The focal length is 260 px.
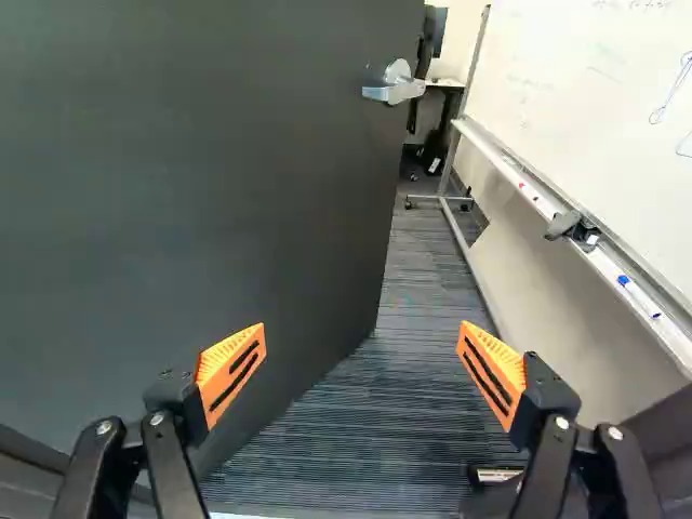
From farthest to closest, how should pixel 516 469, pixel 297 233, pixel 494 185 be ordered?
pixel 494 185 → pixel 516 469 → pixel 297 233

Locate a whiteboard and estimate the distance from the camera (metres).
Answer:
(561, 85), 0.853 metres

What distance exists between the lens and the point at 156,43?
0.289 metres

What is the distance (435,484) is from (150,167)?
112.0 cm

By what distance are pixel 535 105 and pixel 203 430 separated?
1363mm

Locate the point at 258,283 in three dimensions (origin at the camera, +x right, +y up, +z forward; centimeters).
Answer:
(-22.1, -2.9, 59.1)

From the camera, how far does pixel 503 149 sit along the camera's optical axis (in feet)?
3.946

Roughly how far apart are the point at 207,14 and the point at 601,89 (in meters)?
0.977

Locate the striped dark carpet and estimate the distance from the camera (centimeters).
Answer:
(368, 433), 94.7 centimeters

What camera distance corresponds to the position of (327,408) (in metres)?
1.000

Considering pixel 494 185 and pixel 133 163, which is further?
pixel 494 185

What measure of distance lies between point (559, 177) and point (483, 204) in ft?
3.790

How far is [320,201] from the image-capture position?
0.598m

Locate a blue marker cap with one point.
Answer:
(625, 280)

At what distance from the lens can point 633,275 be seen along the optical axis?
0.614 m

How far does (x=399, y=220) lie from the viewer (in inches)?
79.64

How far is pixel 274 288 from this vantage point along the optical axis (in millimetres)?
631

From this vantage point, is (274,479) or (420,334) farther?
(420,334)

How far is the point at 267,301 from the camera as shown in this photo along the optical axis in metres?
0.641

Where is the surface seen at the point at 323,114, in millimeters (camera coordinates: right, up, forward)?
(-60, 299, 491)
